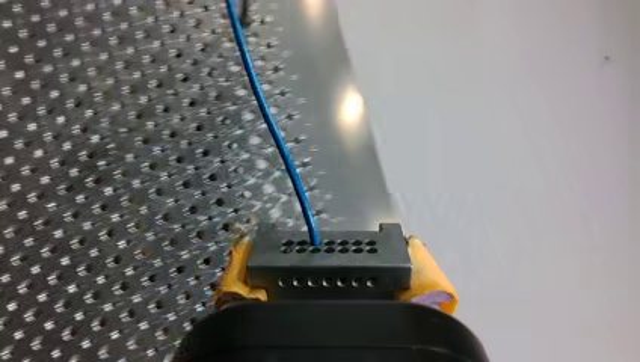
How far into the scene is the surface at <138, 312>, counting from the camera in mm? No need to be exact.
327
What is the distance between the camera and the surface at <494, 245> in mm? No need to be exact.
391
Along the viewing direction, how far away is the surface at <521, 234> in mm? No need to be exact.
396
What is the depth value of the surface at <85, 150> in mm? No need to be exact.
335
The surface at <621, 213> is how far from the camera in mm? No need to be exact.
417
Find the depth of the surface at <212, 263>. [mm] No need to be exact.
338
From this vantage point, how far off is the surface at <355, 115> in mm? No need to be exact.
368
